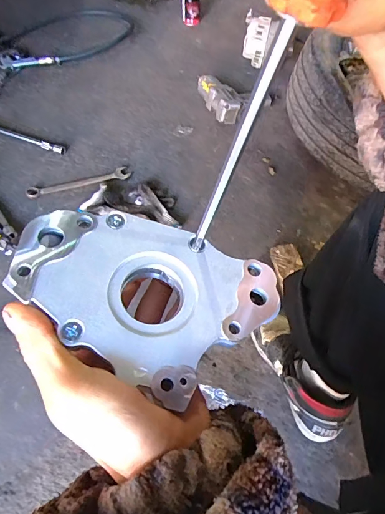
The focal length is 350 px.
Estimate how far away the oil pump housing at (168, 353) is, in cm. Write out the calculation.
Edge pixels: (36, 216), (239, 342)
Real size across the line of sight ~ 14.4 cm
Apparent size = sqrt((239 - 36)**2 + (342 - 216)**2) = 239 px
Distance = focal length * real size / apparent size = 350 * 14.4 / 239 = 21.1 cm
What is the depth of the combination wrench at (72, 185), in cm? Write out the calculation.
Edge pixels: (26, 195), (131, 171)
Real size across the line of sight ~ 26.5 cm
Apparent size = sqrt((131 - 26)**2 + (195 - 171)**2) = 108 px
Distance = focal length * real size / apparent size = 350 * 26.5 / 108 = 85.9 cm
